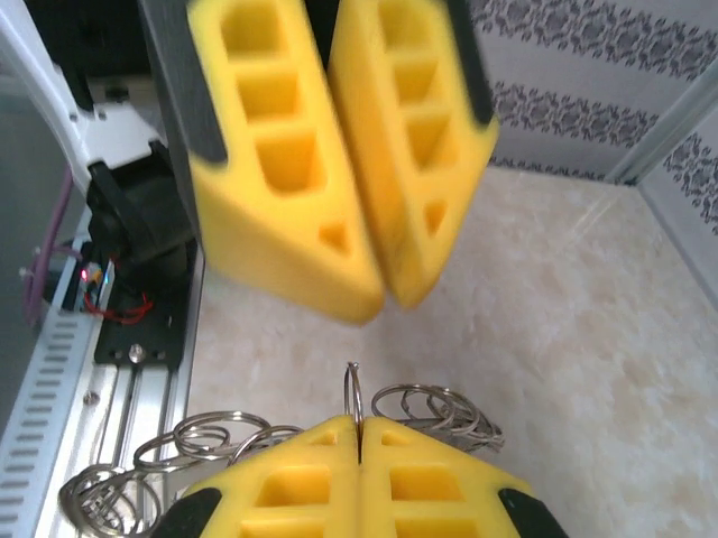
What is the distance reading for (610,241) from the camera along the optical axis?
2.185 ft

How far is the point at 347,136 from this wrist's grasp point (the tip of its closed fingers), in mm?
67

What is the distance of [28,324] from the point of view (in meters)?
0.383

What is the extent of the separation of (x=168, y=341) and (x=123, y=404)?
0.207ft

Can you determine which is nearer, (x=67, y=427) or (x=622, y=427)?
(x=67, y=427)

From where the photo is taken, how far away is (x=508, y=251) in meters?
0.595

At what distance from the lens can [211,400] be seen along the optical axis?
385 mm

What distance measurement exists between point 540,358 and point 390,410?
19.7 centimetres

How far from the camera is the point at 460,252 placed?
57.1 cm

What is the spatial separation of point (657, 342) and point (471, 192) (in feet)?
2.004

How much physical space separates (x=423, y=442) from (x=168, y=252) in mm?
346

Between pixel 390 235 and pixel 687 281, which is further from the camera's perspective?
pixel 687 281

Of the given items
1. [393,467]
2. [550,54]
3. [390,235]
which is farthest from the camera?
[550,54]

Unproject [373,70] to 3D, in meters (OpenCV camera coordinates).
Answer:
(0.003, -0.038, 0.082)

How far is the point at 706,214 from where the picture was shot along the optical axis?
698 mm

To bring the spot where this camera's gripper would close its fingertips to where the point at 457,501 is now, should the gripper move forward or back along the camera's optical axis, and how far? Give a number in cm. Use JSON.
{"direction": "back", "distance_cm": 3.1}

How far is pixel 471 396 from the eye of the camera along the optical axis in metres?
0.453

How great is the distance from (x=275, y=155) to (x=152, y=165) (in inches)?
12.09

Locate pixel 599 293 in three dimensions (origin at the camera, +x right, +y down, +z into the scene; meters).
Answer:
(0.325, 0.026, 0.592)

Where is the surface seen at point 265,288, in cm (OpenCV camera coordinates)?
(-1.9, 0.3, 8.7)

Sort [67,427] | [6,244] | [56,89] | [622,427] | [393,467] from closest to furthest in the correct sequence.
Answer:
[393,467], [56,89], [67,427], [6,244], [622,427]

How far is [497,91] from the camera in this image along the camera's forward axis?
0.672 metres

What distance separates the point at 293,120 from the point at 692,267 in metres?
0.816

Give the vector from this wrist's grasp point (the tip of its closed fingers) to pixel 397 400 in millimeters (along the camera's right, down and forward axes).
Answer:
(37, 88, 337)

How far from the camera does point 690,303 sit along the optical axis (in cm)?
62.8

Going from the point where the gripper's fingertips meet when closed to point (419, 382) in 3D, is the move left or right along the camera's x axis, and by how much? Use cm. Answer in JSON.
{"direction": "right", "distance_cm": 6.0}
